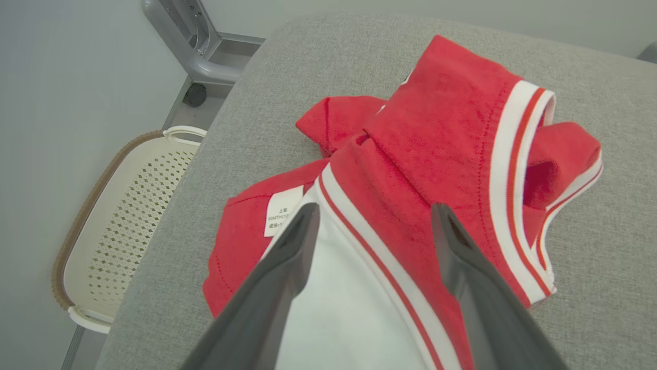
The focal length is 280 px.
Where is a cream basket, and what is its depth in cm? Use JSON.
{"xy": [113, 229], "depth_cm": 44.8}
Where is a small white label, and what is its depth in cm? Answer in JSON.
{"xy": [284, 210], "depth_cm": 17.6}
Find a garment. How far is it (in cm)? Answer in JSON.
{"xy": [433, 160], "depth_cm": 13.4}
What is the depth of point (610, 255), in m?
0.180
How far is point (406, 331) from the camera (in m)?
0.150
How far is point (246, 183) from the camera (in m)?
0.213
